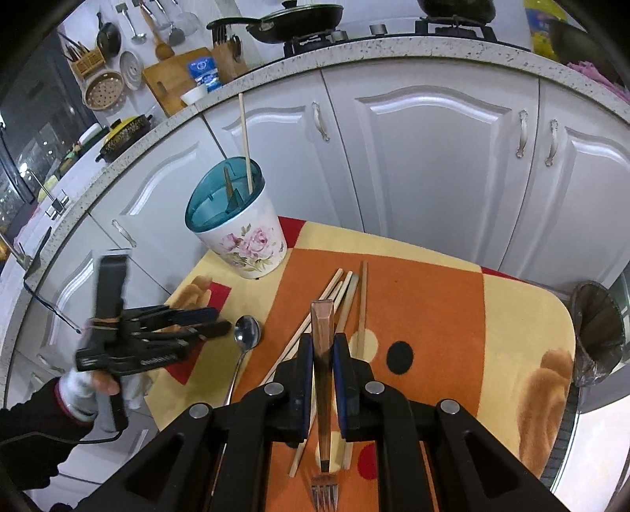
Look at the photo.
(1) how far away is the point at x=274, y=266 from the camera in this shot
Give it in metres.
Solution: Maybe 0.345 m.
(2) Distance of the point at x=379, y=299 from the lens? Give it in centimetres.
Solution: Depth: 26.8 cm.
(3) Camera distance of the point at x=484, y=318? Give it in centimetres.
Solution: The camera is 21.1 cm from the point at x=484, y=318.
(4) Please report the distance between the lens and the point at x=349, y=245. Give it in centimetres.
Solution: About 33.0 cm from the camera.
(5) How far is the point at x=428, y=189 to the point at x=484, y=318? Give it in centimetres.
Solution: Around 40.8 cm, point to point.
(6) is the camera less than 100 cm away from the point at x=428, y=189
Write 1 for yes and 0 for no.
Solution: 1
